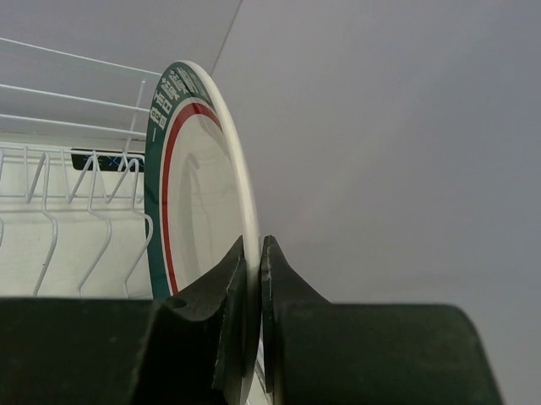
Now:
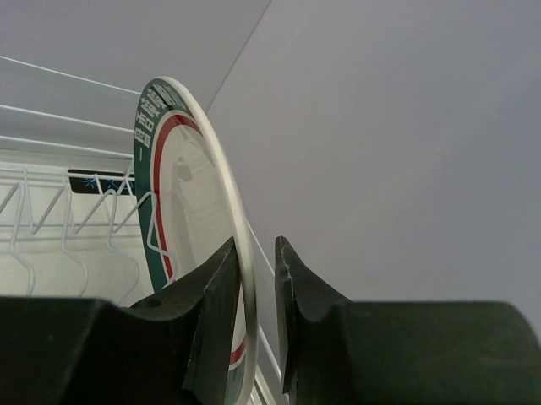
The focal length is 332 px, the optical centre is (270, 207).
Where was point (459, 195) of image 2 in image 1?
[442, 139]
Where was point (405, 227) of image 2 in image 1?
[389, 180]
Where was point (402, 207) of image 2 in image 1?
[386, 159]
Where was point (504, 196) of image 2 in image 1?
[489, 133]
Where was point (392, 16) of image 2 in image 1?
out of view
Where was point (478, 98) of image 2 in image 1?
[458, 28]
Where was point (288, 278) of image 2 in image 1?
on the gripper
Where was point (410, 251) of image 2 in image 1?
[395, 206]
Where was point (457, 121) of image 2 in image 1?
[438, 57]
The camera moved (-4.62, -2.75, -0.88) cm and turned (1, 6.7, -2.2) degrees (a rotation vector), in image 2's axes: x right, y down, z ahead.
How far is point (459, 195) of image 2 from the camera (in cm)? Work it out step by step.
Same point in image 1: (442, 139)
Lens distortion: small
Without the rotation = (442, 139) rotated by (-1, -6.7, 2.2) degrees = (397, 154)
Disparity in x = 397 - 459 = -62 px
Pixels from centre = 397 - 270 = 127 px
Depth = (focal length * move right - pixels from centre * move ahead) / disparity = (332 * (-4.62) - 127 * (-0.88)) / (-62) = (-1533.84 - (-111.76)) / (-62) = -1422.08 / (-62) = 22.9 cm
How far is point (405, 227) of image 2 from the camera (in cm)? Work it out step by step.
Same point in image 1: (389, 180)
Lens distortion: small
Without the rotation = (389, 180) rotated by (-1, -6.7, 2.2) degrees = (347, 190)
Disparity in x = 347 - 405 = -58 px
Pixels from centre = 347 - 270 = 77 px
Depth = (focal length * move right - pixels from centre * move ahead) / disparity = (332 * (-4.62) - 77 * (-0.88)) / (-58) = (-1533.84 - (-67.76)) / (-58) = -1466.08 / (-58) = 25.3 cm
